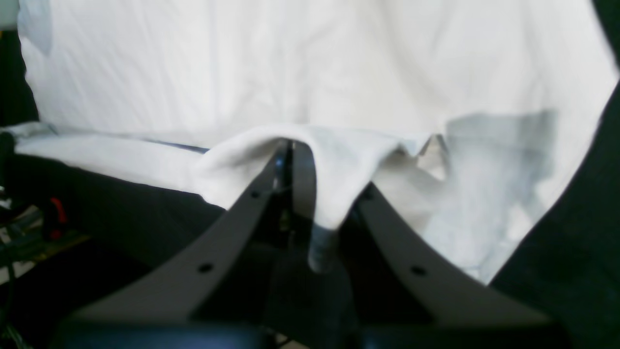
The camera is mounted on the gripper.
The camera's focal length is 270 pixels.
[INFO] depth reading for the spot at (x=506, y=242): 0.150 m
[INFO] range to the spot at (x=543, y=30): 0.115 m
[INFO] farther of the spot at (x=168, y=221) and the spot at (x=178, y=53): the spot at (x=168, y=221)
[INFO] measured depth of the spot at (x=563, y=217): 0.133 m
